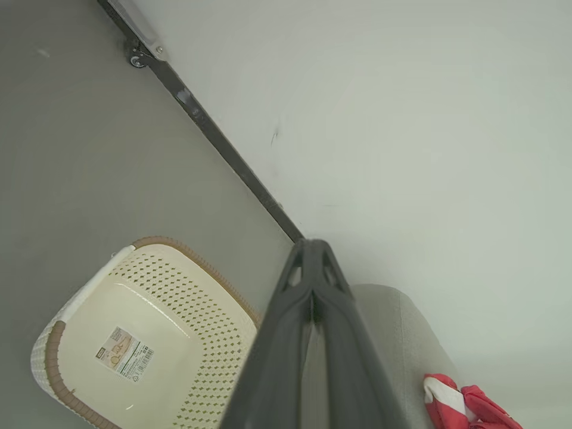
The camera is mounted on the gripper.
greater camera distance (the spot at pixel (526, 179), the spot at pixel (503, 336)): spot at pixel (503, 336)
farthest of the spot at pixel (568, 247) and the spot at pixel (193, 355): spot at pixel (568, 247)
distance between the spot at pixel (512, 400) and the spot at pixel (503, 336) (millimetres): 595
